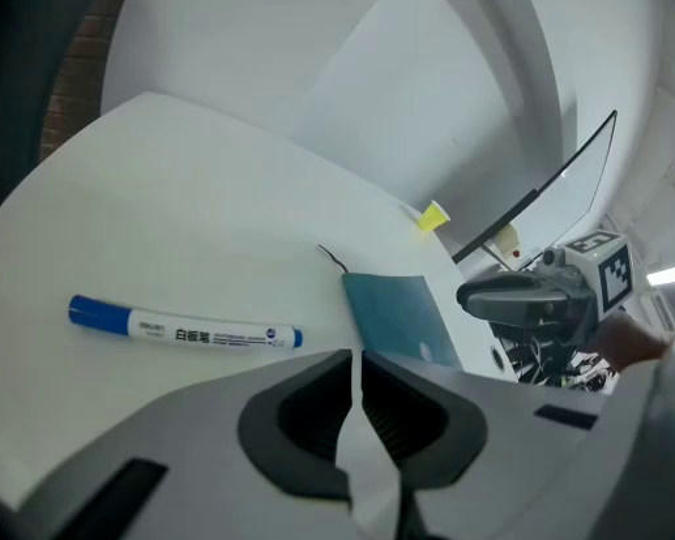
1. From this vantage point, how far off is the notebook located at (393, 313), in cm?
21.8 cm.
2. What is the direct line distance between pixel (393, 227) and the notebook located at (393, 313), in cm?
23.9 cm.
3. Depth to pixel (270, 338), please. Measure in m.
0.136 m.
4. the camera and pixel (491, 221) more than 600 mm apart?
Yes.
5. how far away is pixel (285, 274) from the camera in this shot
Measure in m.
0.179 m.
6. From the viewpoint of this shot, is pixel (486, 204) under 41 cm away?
No.
